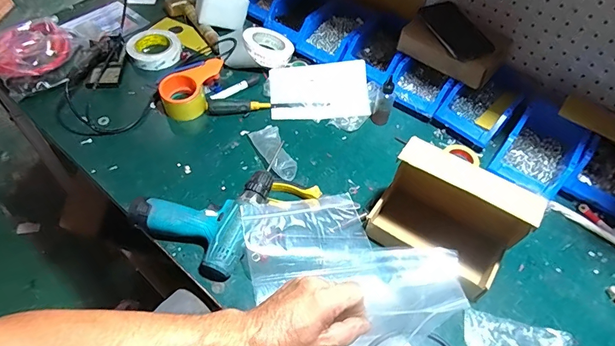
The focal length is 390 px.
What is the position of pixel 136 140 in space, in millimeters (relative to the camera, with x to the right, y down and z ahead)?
(-341, -64, 755)

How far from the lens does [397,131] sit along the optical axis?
2.649 feet

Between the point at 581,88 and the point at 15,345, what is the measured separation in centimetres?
94.1

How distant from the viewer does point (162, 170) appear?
71.1cm

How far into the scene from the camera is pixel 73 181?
106.8 cm

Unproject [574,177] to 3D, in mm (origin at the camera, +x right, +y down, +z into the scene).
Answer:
(474, 9, 710)

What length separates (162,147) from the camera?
0.748 metres

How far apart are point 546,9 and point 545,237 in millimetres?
411

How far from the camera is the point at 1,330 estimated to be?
0.305 m

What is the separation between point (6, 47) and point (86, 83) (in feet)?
0.587

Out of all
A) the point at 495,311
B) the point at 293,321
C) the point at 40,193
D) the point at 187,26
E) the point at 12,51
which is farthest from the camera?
the point at 40,193

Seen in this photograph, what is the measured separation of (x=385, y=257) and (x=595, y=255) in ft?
1.192

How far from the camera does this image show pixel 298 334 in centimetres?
36.3

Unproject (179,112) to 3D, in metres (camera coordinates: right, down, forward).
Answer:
(-0.264, -0.124, 0.787)

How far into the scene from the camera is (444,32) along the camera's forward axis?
2.613 feet

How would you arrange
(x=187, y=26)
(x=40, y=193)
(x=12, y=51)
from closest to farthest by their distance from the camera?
(x=12, y=51), (x=187, y=26), (x=40, y=193)

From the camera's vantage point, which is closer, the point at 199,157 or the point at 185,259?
the point at 185,259

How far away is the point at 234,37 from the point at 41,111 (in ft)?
1.446

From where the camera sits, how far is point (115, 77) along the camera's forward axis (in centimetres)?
84.1

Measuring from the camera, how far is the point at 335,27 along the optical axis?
93.0 cm

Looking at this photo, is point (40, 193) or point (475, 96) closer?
point (475, 96)

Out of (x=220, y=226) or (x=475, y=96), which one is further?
(x=475, y=96)

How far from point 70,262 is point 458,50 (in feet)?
4.512
